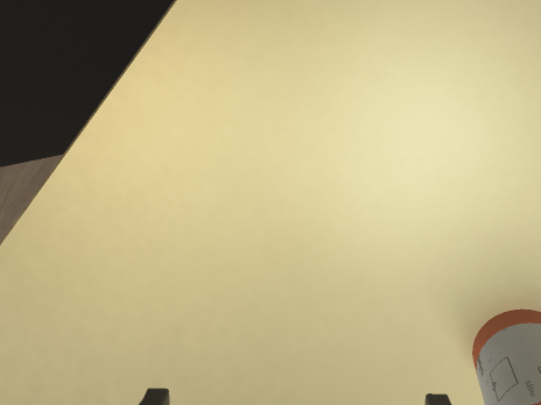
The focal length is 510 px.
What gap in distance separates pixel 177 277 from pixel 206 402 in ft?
0.244

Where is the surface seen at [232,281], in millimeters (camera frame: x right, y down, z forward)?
(-20, 41, 272)

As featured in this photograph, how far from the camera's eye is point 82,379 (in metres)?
0.310

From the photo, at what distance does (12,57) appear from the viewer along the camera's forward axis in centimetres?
64.9

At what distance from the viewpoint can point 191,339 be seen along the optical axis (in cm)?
28.6

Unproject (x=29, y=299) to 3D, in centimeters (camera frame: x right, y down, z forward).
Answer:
(-14.0, 5.7, 30.7)

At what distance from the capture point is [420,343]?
0.254 metres

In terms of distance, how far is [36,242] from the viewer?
0.973 feet

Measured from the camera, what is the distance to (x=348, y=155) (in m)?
0.243

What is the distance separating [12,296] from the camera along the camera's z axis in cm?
30.9

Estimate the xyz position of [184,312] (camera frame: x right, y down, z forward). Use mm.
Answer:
(-46, 60, 283)

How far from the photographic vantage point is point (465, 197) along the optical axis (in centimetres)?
23.3

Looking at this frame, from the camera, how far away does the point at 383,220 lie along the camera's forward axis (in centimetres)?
24.5
